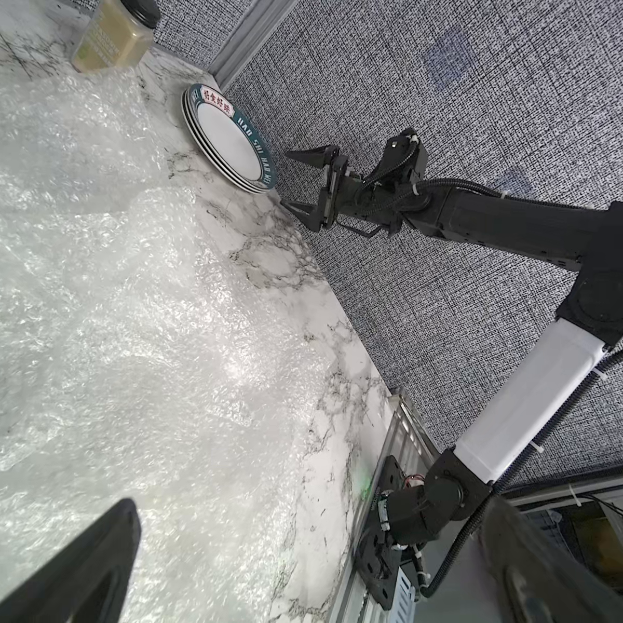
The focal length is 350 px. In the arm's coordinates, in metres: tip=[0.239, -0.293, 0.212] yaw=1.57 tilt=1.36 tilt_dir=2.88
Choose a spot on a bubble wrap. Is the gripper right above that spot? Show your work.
Bubble wrap: pixel (11, 322)
Where the gripper would land: (21, 594)
Offset right in the image ≈ -0.075 m
Offset up in the image ≈ 0.131 m
Image right, in the arm's axes = (cos(yaw), sin(yaw)) = (cos(1.57), sin(1.57)) = (0.001, 1.000)
Image up, in the arm's axes = (-sin(yaw), cos(yaw)) = (-1.000, 0.001)
Move = offset right × image right + offset up × image up = -0.075 × (0.001, 1.000) + 0.131 × (-1.000, 0.001) = (-0.131, -0.075) m
New position = tip + move = (0.239, -0.293) + (-0.131, -0.075) = (0.108, -0.368) m
Length of the move = √((-0.131)² + (-0.075)²) = 0.151 m
Lined up (within 0.02 m)? 0.151 ≥ 0.02, so no
